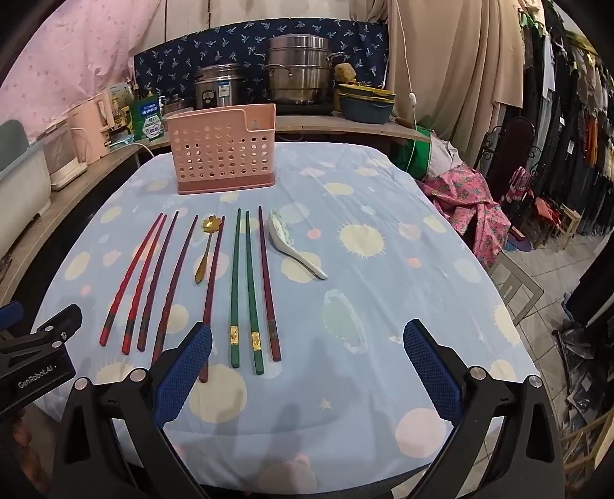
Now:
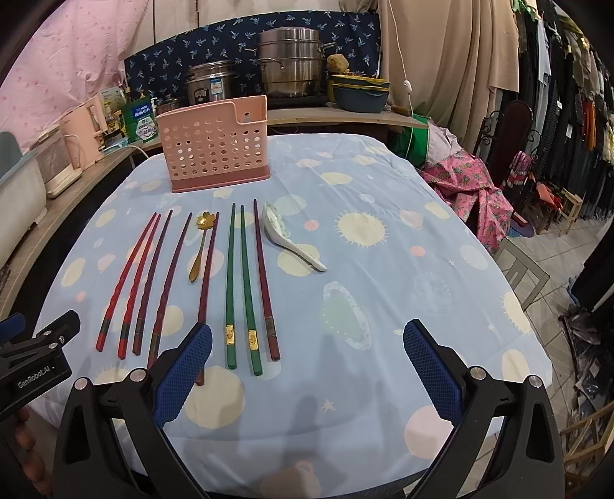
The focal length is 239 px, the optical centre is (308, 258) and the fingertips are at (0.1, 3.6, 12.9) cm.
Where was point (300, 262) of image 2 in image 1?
[303, 269]
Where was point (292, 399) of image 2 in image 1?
[292, 397]
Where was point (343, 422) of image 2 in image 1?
[340, 420]
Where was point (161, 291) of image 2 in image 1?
[166, 290]
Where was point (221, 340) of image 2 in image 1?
[225, 340]
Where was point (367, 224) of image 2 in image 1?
[367, 235]
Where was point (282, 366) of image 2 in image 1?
[283, 366]
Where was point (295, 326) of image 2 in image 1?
[296, 330]
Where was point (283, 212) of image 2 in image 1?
[287, 220]
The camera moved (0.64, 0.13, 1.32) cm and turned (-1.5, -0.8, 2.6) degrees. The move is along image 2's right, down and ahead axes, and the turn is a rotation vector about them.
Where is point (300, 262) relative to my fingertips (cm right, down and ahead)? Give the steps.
Same point in image 1: (303, 269)
Lens distortion: small
With the camera's turn undone = (303, 269) rotated by (1.5, 0.8, -2.6) degrees = (307, 263)
Parallax in x = 307 - 300 = 7 px, too small to triangulate
Depth ≈ 25.6 cm
Right of the camera = (x - centre x) × depth / focal length = (300 - 308) × 25.6 / 239 = -0.9 cm
Down from the camera = (y - centre y) × depth / focal length = (262 - 258) × 25.6 / 239 = 0.4 cm
From the fingertips = (right, down, depth) - fingertips = (-0.9, 0.4, 25.6) - (0.1, 3.6, 12.9) = (-1.0, -3.2, 12.7) cm
Between the fingers? no
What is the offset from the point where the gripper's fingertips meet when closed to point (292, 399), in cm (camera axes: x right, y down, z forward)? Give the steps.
Same point in image 1: (292, 397)
Lens distortion: large, but it has little effect on this depth
With the camera's turn undone = (292, 397) rotated by (1.5, 0.8, -2.6) degrees = (302, 389)
Parallax in x = 302 - 292 = 10 px
Pixels from centre = 302 - 308 = -6 px
Depth = (focal length × move right - pixels from centre × move ahead) / parallax = (239 × 0.64 - (-6) × 1.32) / 10 = (152.96 - (-7.92)) / 10 = 160.88 / 10 = 16.1 cm
Right of the camera ≈ -1.2 cm
Down from the camera ≈ 10.9 cm
From the fingertips = (right, down, depth) - fingertips = (-1.2, 10.9, 16.1) - (0.1, 3.6, 12.9) = (-1.3, 7.3, 3.2) cm
Between the fingers? no
